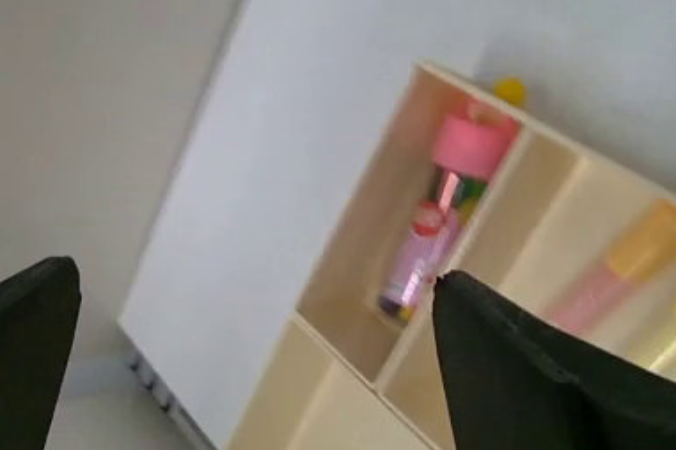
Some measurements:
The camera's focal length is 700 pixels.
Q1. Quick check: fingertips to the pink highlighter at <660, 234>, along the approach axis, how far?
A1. 0.121 m

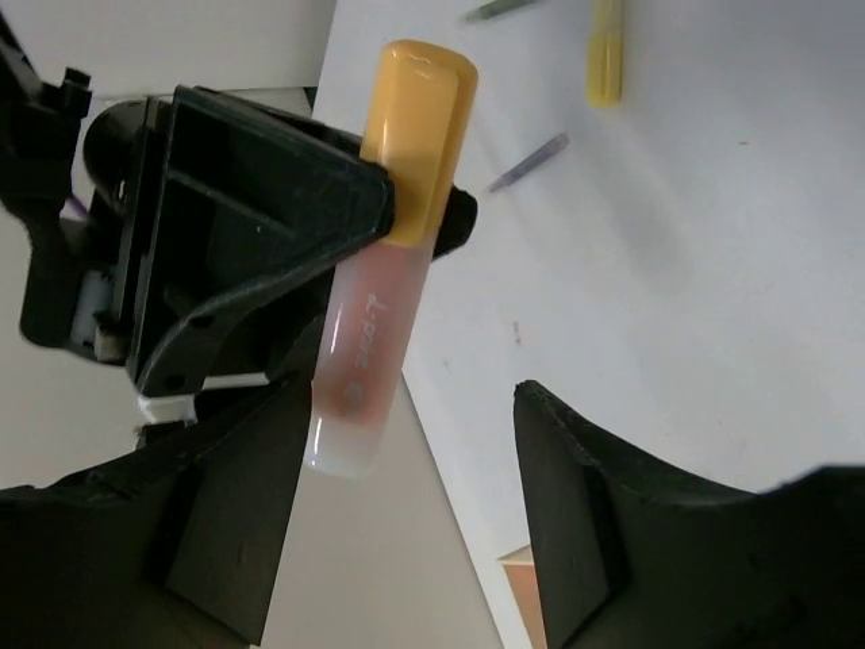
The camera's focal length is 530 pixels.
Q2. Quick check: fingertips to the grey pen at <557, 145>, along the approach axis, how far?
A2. 0.304 m

